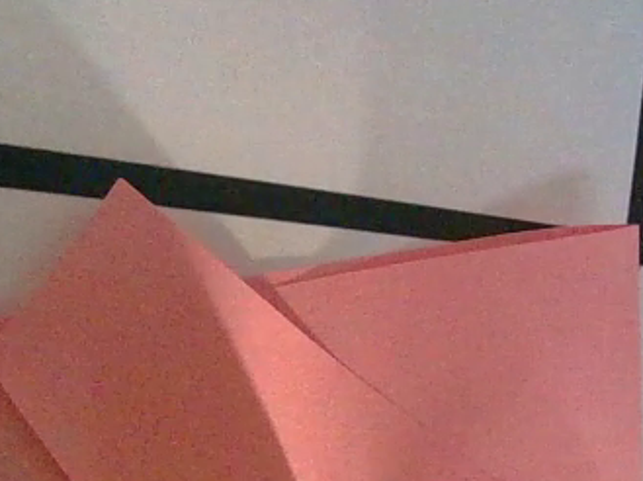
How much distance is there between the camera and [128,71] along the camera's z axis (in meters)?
0.078

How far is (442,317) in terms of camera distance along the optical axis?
9.3 centimetres

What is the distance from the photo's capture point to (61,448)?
0.244 ft

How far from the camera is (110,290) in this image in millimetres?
76

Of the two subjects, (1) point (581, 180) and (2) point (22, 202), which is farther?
(1) point (581, 180)

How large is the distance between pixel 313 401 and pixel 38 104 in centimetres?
4.2

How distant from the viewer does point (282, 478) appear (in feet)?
0.275

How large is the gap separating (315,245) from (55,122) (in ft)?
0.099

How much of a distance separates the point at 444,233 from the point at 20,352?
0.167ft

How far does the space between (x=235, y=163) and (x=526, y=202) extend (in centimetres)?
4.1

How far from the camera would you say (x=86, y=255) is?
7.5cm

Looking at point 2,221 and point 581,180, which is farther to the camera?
point 581,180

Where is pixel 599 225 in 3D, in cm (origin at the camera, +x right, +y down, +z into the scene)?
(3.9, -0.2, 10.9)

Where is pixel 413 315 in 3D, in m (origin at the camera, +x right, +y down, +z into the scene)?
(0.011, 0.009, 0.091)

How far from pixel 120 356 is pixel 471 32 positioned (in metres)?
0.057

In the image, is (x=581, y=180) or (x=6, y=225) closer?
(x=6, y=225)

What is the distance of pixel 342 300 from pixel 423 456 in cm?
2.2

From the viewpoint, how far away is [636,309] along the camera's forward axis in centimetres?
10.5

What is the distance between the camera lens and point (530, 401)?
0.098 metres

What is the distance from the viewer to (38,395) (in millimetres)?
74

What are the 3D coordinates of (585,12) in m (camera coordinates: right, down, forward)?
(0.035, -0.030, 0.106)
